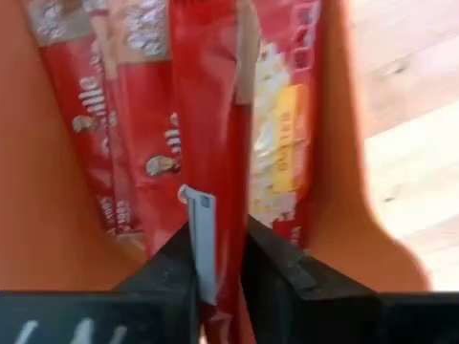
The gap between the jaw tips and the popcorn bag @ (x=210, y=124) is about 5.8 cm.
